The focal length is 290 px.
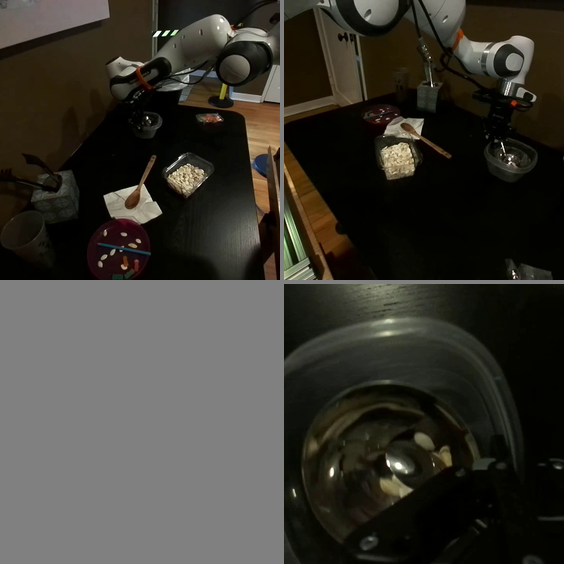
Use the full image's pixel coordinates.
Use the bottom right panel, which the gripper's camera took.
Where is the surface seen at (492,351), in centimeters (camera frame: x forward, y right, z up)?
(23.3, 5.7, 6.1)

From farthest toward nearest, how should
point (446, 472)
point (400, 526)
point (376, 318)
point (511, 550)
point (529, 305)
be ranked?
point (376, 318)
point (529, 305)
point (446, 472)
point (400, 526)
point (511, 550)

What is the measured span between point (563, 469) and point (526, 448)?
114mm

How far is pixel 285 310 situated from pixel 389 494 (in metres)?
0.205

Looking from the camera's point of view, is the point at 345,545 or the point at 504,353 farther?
the point at 504,353

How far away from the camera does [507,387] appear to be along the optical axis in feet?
0.761

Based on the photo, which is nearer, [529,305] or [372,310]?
[529,305]

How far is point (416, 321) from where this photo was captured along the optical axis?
248 millimetres

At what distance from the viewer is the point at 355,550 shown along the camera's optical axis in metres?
0.083

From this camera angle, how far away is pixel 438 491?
0.108 m

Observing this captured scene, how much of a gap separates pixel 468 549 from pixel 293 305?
0.274m

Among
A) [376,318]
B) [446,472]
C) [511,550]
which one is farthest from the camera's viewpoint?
[376,318]

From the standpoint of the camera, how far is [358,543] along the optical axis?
0.280ft

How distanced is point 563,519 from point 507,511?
0.025 metres

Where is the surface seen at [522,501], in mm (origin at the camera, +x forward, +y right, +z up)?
(93, 33, -26)

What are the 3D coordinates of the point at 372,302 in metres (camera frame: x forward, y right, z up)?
(0.257, -0.044, 0.106)

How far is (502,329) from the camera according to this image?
229 millimetres

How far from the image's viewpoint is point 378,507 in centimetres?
18.8

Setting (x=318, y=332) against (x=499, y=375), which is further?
(x=318, y=332)

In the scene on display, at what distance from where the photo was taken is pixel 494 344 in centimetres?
23.2

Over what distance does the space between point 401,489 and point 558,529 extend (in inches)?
4.44

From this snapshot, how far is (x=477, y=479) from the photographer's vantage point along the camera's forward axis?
121 millimetres
